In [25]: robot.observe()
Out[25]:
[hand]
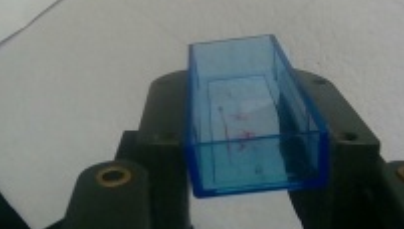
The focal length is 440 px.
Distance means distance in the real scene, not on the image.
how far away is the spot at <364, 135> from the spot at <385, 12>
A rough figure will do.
Going straight from the spot at <385, 12> to the spot at <364, 135> covers 17 centimeters.
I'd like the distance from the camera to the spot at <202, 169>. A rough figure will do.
The range from the camera to the spot at <202, 169> is 8 centimeters.
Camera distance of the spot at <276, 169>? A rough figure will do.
The distance between the camera and the spot at <276, 169> comes out to 8 centimeters.
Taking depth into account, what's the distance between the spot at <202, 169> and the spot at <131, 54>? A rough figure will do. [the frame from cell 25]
As the crow flies, the spot at <202, 169> to the spot at <131, 54> is 15 centimeters.
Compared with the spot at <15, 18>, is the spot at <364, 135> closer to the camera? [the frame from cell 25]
Yes.
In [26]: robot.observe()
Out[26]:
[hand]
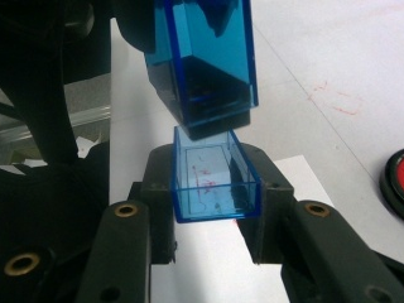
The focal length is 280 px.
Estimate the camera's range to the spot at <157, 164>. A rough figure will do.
In this image, the depth of the spot at <157, 164> is roughly 9 centimeters.
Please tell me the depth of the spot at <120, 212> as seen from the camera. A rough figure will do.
The depth of the spot at <120, 212> is 7 centimeters.
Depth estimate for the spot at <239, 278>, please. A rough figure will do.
The camera sees the spot at <239, 278> at a depth of 17 centimeters.
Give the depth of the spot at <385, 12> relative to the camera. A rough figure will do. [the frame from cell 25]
The spot at <385, 12> has a depth from the camera of 22 centimeters.
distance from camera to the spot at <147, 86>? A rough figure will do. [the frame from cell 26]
The depth of the spot at <147, 86> is 31 centimeters.
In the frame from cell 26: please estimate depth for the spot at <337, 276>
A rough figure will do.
Looking through the camera, the spot at <337, 276> is about 5 centimeters away.
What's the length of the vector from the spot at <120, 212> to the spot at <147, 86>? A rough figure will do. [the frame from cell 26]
The estimated distance from the spot at <147, 86> to the spot at <120, 212> is 26 centimeters.
